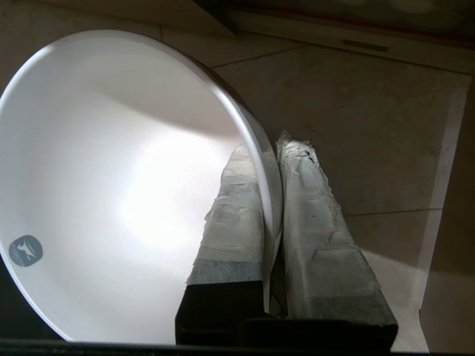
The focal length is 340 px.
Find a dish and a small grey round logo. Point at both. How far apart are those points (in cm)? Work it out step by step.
Dish: at (114, 186), depth ~ 15.9 cm
Small grey round logo: at (25, 251), depth ~ 13.8 cm
Offset in the image plane ~ 3.8 cm
Depth offset = 15.9 - 13.8 = 2.1 cm
Distance = sqrt(offset in the image plane**2 + depth offset**2) = sqrt(3.8**2 + 2.1**2) = 4.3 cm
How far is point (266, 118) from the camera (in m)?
0.694
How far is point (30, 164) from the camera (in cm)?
14.2
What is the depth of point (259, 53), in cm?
69.0
